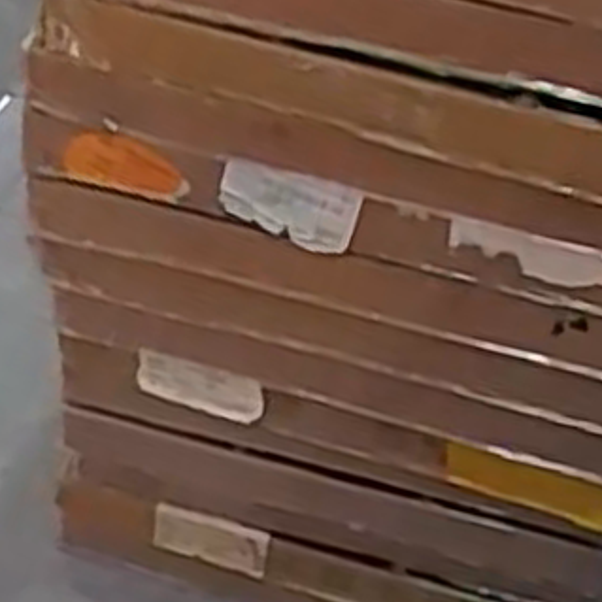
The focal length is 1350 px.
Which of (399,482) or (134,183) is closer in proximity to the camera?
(134,183)

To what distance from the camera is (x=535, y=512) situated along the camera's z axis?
3.280 ft

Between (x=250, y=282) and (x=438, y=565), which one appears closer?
(x=250, y=282)

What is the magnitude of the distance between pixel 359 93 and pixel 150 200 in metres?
0.19

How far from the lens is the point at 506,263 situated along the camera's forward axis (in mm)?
831

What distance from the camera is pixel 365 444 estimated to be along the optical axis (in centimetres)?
100.0

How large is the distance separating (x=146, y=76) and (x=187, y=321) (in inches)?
8.26

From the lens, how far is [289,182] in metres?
0.84

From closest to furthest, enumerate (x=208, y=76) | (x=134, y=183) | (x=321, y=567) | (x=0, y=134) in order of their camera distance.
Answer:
(x=208, y=76), (x=134, y=183), (x=321, y=567), (x=0, y=134)

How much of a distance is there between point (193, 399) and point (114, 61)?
12.01 inches

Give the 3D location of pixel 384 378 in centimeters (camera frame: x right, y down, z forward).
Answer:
(5.7, 5.3, 93.6)

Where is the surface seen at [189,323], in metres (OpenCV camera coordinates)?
(-0.079, 0.016, 0.961)

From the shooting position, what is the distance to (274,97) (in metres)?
0.80

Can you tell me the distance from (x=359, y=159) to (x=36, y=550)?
0.58m

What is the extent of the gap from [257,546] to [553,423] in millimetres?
328

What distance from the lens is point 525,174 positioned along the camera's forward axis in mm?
759

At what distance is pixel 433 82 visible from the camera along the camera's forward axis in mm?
752

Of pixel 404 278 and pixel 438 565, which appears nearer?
pixel 404 278

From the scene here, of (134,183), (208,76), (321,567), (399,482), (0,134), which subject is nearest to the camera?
(208,76)

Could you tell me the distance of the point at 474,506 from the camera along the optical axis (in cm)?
101.8

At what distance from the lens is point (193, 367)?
3.266 ft

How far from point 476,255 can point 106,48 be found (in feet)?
0.85

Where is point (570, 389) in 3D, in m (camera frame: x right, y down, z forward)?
(0.176, 0.057, 0.887)
